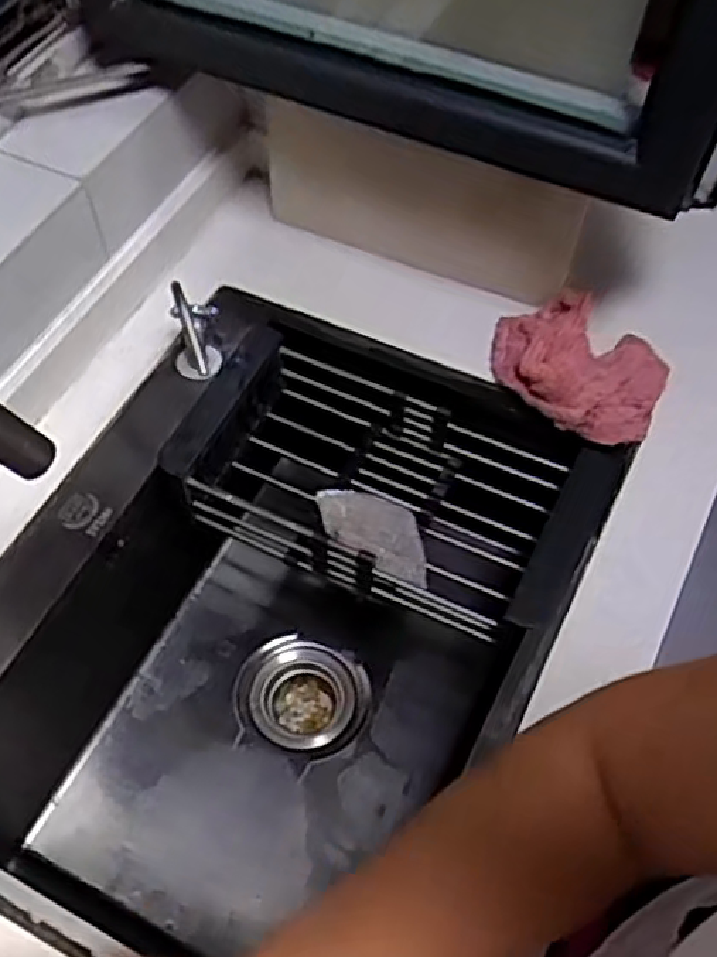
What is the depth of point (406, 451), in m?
0.741
